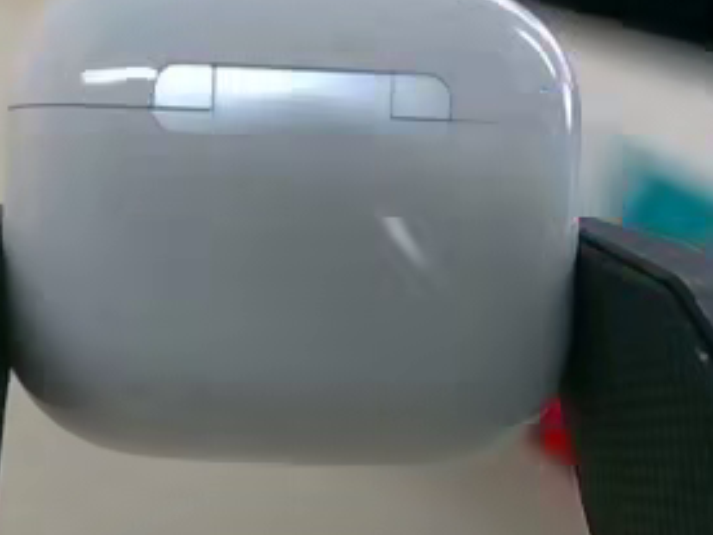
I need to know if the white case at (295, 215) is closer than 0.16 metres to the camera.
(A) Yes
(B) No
(A) Yes
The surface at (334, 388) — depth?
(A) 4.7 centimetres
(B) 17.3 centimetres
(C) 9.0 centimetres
(C) 9.0 centimetres
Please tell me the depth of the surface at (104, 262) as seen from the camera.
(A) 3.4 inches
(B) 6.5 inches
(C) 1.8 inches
(A) 3.4 inches
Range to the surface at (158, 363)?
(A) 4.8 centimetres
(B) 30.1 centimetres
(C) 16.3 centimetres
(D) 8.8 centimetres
(D) 8.8 centimetres
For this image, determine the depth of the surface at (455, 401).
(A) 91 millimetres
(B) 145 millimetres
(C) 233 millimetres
(A) 91 millimetres
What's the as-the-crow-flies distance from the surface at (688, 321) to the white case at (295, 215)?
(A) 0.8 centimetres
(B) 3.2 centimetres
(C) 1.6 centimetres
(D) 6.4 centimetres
(B) 3.2 centimetres
